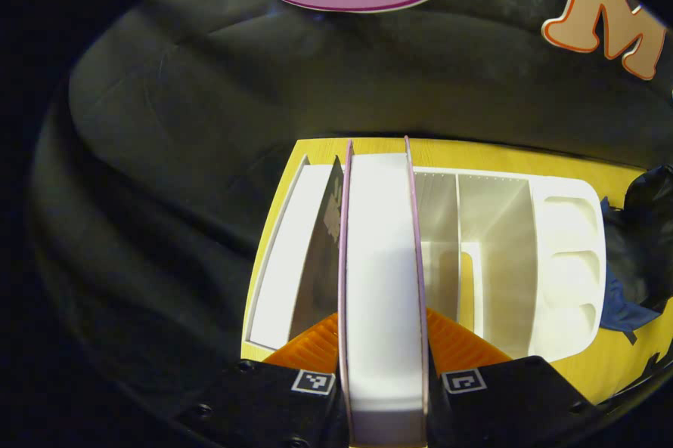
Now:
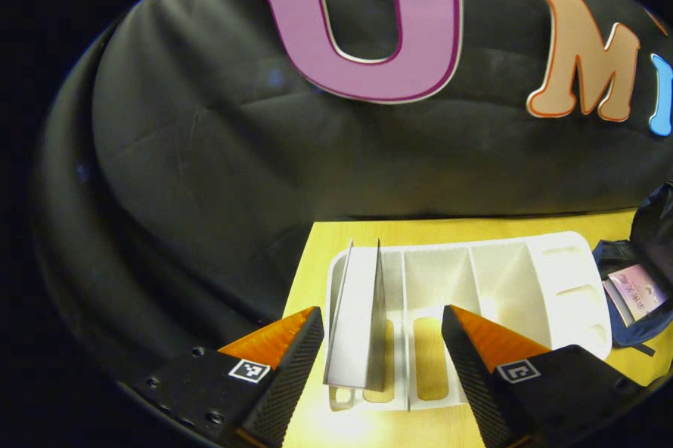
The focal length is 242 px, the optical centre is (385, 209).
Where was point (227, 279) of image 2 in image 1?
[213, 209]
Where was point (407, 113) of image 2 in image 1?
[395, 25]
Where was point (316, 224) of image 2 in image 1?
[299, 141]
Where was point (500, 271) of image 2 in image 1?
[491, 208]
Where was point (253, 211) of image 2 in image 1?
[233, 136]
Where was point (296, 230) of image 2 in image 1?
[277, 148]
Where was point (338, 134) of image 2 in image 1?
[317, 48]
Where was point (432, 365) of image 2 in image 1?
hidden
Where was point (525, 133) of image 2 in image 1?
[537, 60]
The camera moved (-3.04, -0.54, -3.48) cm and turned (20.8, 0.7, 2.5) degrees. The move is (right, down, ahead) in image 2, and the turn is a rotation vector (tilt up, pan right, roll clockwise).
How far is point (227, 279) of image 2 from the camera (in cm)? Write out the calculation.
Same point in image 1: (213, 209)
Lens distortion: too large to triangulate
Estimated depth: about 44.3 cm
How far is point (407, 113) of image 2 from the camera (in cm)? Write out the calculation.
Same point in image 1: (395, 25)
Lens distortion: too large to triangulate
Estimated depth: about 31.8 cm
